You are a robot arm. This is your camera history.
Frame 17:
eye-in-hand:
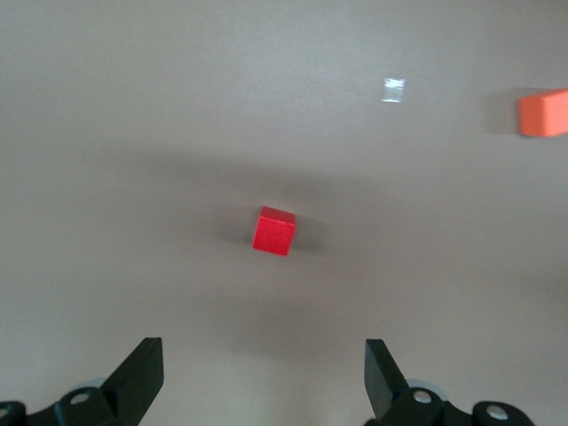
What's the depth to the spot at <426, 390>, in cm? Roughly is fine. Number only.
11
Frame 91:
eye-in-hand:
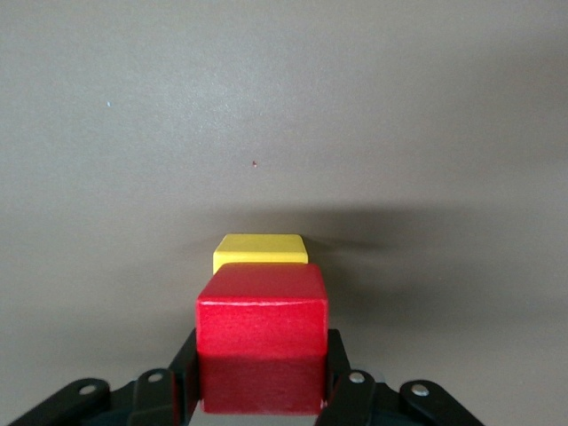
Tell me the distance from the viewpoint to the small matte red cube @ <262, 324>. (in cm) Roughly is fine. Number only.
13
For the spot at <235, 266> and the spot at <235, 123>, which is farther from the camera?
spot at <235, 123>
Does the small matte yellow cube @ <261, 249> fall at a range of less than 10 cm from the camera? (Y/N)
N
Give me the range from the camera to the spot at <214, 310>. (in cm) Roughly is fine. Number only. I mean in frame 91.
13
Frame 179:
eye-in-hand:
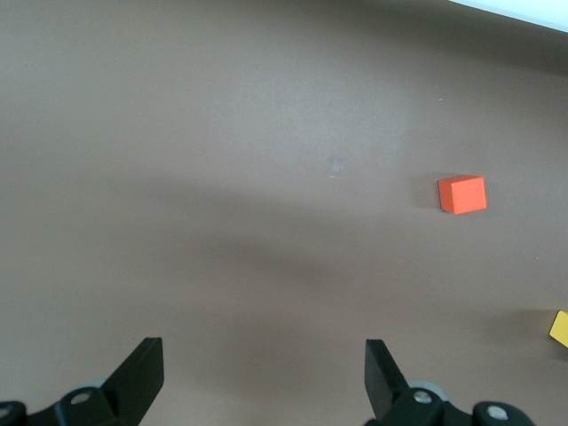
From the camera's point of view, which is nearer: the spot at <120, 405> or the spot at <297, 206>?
spot at <120, 405>
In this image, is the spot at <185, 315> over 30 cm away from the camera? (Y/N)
Y
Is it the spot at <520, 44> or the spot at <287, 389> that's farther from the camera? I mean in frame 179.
spot at <287, 389>
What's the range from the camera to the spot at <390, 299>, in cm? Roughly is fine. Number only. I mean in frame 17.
54
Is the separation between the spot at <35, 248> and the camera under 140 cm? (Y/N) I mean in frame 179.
Y
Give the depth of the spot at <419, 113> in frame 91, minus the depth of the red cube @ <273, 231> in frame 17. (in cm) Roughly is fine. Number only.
-25
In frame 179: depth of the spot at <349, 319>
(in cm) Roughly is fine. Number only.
60
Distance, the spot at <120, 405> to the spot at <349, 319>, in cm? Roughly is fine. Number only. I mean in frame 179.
53
